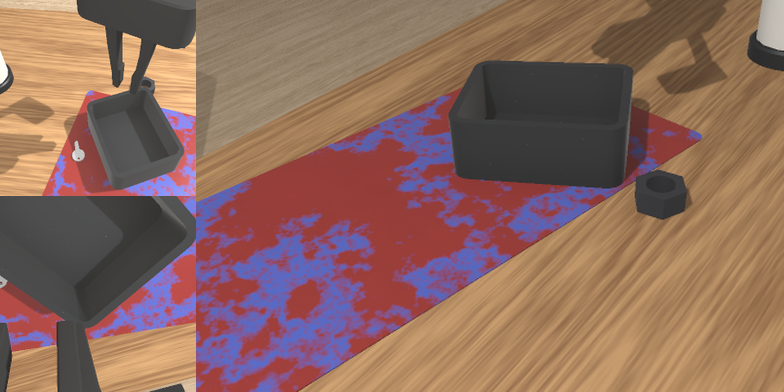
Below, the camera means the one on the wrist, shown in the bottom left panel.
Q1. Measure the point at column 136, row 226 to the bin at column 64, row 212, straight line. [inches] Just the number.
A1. 2.7

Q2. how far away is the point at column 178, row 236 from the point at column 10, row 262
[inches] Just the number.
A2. 5.3

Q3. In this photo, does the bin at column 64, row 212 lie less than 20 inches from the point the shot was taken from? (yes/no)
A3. Yes

